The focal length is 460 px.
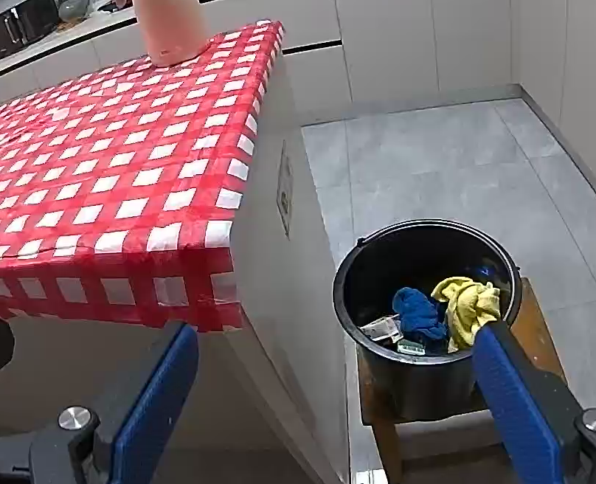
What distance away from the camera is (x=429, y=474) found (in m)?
0.977

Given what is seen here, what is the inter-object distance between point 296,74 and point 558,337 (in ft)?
5.390

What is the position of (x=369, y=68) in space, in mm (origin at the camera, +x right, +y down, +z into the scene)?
(342, -834, 2056)

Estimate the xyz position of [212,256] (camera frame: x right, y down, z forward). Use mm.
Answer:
(-79, 14, 410)

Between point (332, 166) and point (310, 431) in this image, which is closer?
point (310, 431)

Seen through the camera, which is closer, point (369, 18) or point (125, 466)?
point (125, 466)

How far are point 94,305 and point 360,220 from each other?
52.92 inches

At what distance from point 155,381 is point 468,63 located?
226.2cm

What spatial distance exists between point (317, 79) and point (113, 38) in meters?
1.057

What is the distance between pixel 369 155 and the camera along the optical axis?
1.999 meters

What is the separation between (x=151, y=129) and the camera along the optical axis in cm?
61.4

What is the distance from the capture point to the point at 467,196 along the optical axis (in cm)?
167.1

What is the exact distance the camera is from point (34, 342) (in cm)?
82.9

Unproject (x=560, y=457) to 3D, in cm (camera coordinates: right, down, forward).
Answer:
(5.6, 4.9, 7.9)

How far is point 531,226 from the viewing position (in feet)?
4.857

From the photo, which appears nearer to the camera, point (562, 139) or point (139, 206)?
point (139, 206)

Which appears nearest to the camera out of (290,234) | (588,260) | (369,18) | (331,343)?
(290,234)

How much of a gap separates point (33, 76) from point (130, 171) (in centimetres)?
216.2

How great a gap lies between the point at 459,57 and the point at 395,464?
1.852 metres

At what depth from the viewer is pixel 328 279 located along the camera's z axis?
122.3 cm

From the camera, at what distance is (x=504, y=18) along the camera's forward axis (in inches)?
70.93

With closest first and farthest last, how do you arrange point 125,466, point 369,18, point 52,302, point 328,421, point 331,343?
point 125,466 < point 52,302 < point 328,421 < point 331,343 < point 369,18

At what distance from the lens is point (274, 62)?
2.670ft
